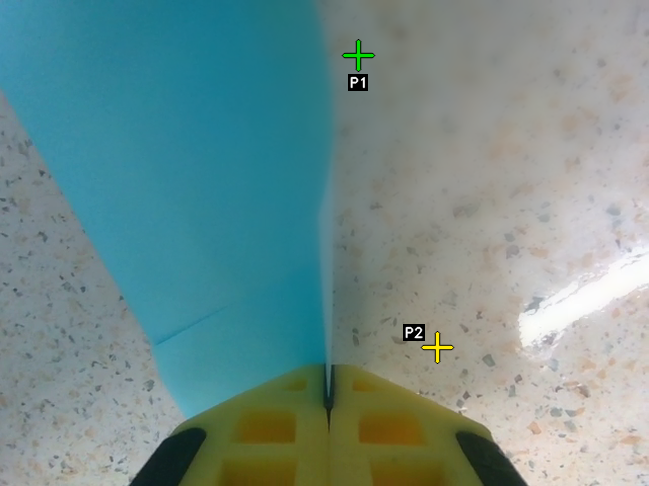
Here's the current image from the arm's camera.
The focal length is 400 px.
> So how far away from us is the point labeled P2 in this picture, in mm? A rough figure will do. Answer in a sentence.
Its depth is about 103 millimeters.
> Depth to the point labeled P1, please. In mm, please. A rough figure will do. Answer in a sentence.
It's about 95 millimeters away.
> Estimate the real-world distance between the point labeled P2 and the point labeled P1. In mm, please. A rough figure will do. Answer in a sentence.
That's roughly 76 millimeters.
